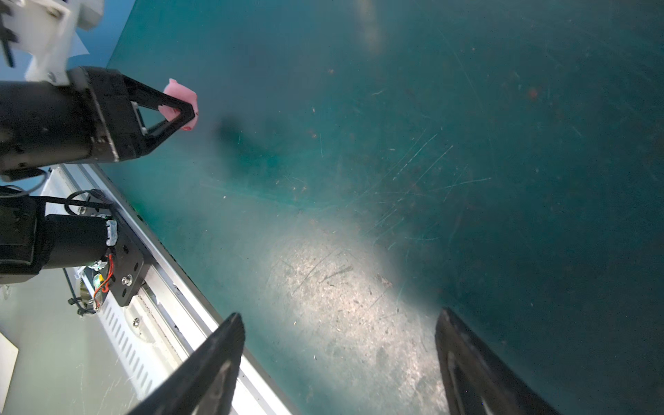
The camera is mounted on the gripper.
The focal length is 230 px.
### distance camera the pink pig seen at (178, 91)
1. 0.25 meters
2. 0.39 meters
1

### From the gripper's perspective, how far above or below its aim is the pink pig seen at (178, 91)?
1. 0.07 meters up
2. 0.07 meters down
1

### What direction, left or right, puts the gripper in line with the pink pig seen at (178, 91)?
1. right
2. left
2

